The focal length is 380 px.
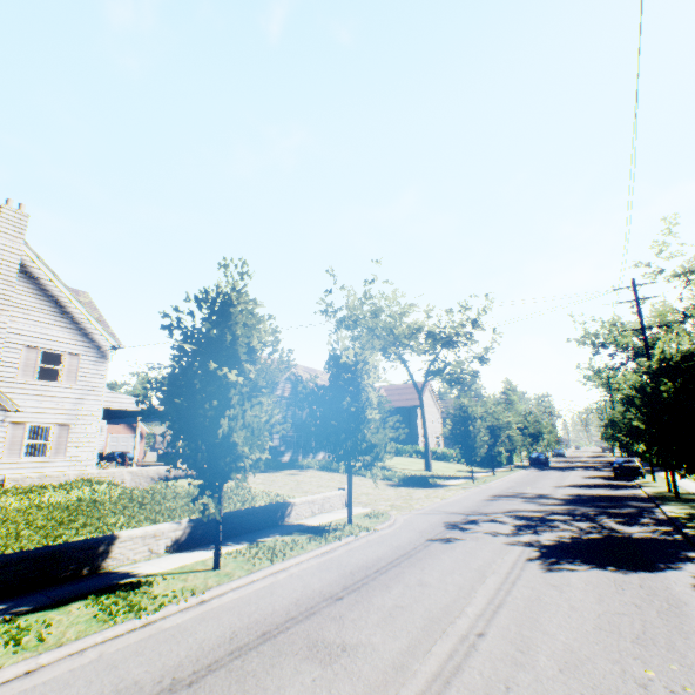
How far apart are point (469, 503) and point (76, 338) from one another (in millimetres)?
21605

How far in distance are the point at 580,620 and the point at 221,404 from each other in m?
8.23

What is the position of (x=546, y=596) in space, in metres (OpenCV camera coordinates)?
(3.87, 4.89, 7.29)

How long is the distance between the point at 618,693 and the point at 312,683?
3689 mm

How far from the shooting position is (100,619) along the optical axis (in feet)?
20.0

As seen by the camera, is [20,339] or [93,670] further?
[20,339]

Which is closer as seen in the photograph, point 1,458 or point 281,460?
point 1,458

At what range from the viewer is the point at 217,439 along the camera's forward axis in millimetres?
8668

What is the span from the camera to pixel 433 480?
95.1 ft

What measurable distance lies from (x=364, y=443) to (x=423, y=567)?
491cm

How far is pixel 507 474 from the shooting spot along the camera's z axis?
34254mm

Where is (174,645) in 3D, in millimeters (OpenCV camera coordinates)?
(-2662, 4588, 5567)

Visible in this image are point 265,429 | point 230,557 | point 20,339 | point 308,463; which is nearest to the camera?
point 265,429

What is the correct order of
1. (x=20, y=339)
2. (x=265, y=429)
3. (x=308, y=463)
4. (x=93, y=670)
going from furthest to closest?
(x=308, y=463) → (x=20, y=339) → (x=265, y=429) → (x=93, y=670)

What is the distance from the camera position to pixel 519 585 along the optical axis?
7.90 m

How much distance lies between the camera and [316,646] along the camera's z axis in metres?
5.52

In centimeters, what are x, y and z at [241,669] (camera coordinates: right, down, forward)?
(-144, 439, 493)

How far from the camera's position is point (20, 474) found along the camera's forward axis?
16.0 metres

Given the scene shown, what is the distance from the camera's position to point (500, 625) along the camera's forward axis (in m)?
6.16

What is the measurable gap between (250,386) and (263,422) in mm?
1007

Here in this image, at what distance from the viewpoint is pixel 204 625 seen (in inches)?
244

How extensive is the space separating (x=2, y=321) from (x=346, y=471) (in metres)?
16.2

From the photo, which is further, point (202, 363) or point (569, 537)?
point (569, 537)
